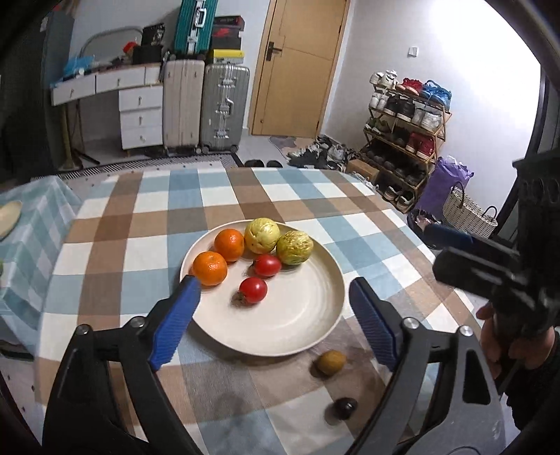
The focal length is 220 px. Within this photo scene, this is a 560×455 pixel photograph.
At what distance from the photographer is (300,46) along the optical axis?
6.875ft

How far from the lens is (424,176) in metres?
1.501

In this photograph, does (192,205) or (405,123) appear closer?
(192,205)

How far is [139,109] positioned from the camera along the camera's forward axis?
1.333 metres

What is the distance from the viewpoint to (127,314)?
21.0 centimetres

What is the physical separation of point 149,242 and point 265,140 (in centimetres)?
250.1

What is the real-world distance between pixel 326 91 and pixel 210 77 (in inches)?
74.43

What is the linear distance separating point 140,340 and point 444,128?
2.049 m

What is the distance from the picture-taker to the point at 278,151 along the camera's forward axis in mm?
2362

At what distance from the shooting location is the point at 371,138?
6.705 ft

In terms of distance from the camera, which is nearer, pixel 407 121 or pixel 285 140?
pixel 407 121

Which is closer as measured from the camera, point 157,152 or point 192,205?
point 192,205

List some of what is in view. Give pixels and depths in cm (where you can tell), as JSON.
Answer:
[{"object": "plate", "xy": [325, 329], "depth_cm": 23.2}, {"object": "small brownish-yellow fruit", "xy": [331, 362], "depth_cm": 19.7}, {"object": "small dark fruit", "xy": [345, 407]}]

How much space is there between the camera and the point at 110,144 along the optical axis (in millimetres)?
1749

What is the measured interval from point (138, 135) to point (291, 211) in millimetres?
1739

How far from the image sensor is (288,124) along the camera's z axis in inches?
112.27

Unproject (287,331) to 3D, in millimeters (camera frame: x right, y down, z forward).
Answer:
(16, 139, 243)

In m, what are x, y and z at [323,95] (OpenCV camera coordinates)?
(0.701, -1.799, 2.688)
